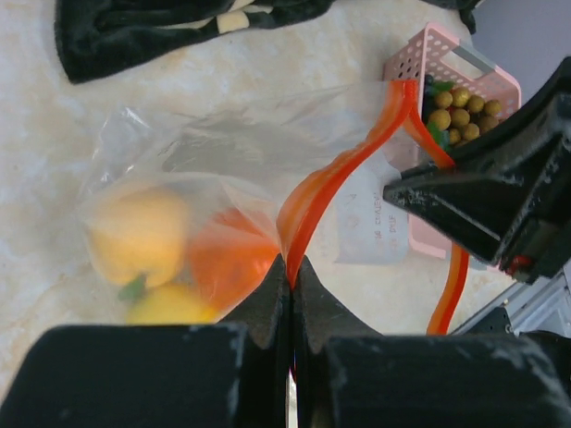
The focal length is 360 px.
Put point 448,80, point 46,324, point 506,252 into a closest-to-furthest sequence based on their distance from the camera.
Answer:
point 506,252, point 46,324, point 448,80

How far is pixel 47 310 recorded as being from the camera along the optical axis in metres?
0.301

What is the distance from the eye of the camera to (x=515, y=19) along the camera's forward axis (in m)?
0.616

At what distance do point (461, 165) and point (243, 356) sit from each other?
0.190 metres

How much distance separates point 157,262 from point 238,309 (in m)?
0.218

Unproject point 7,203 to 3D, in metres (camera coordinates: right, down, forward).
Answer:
(-0.228, -0.008, 0.297)

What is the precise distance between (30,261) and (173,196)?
5.04 inches

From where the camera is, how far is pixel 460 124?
1.559 feet

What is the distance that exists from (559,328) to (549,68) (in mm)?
469

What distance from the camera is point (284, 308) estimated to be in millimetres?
94

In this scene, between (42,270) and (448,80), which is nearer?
(42,270)

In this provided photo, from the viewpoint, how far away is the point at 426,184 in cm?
20.8

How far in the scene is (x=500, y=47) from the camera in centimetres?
64.7

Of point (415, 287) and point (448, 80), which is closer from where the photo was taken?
point (415, 287)

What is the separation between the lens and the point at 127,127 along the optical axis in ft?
1.135

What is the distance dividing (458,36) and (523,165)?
0.578 m

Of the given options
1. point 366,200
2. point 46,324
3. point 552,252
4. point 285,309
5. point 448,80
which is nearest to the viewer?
point 285,309

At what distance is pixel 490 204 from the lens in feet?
0.618

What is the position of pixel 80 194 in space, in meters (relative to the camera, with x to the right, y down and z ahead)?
(-0.182, -0.017, 0.322)

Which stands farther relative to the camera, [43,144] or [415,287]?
[415,287]

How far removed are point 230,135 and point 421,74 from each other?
24.7cm

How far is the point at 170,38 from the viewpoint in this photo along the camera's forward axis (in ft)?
1.191

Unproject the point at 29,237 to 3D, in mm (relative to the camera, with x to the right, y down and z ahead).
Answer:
(-213, 19, 301)
